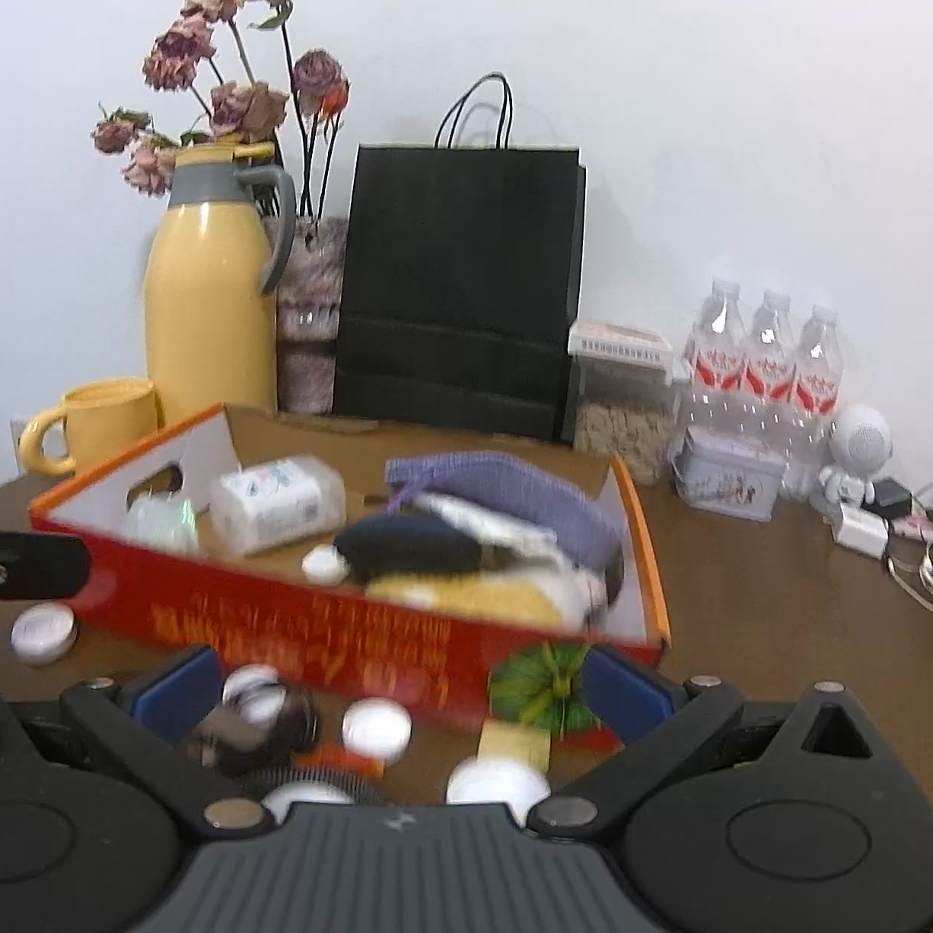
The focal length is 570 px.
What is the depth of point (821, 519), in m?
0.498
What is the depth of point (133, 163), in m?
0.489
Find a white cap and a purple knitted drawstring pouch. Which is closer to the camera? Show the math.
White cap: pixel (43, 633), depth ≈ 26.7 cm
Purple knitted drawstring pouch: pixel (500, 482), depth ≈ 29.4 cm
Depths: 26.7 < 29.4
Closer to the camera: white cap
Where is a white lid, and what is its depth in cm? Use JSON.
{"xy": [377, 730], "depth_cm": 23.6}
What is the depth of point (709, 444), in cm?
48.9
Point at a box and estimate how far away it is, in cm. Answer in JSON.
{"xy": [339, 640], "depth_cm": 24.0}
